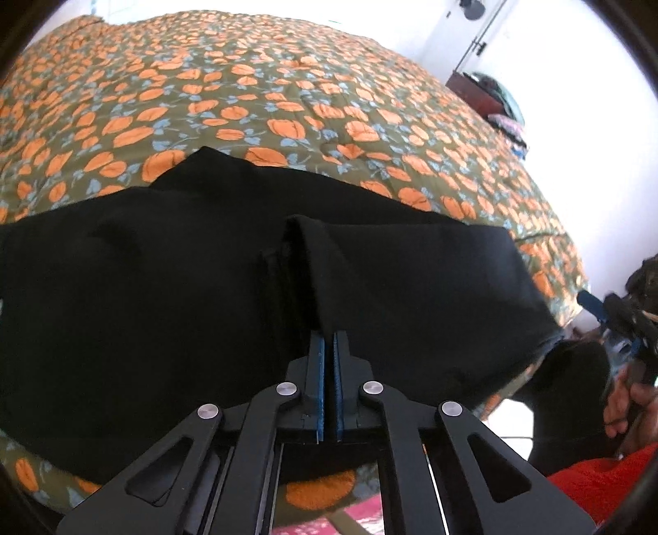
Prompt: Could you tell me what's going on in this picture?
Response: A black two-fingered gripper is pinching a piece of dark cloth laid on a bed with a flowery cover, while a person holding a similar device is partly visible at the right.

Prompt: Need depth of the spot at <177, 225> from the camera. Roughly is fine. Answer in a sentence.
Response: The distance from the camera to the spot at <177, 225> is 149 mm.

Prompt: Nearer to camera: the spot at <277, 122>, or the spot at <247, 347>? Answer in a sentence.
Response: Comparing the spot at <277, 122> with the spot at <247, 347>, the nearer to the camera is the spot at <247, 347>.

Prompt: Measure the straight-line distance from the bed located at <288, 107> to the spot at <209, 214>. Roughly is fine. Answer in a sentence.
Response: The spot at <209, 214> lies at a distance from the bed located at <288, 107> of about 241 mm.

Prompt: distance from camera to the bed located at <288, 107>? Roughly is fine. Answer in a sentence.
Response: Looking through the camera, the bed located at <288, 107> is about 304 mm away.

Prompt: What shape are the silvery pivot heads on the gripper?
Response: Round, like small discs

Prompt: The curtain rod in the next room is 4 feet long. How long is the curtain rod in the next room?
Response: The curtain rod in the next room is 4 feet long.

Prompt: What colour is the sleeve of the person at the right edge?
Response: The sleeve is red.

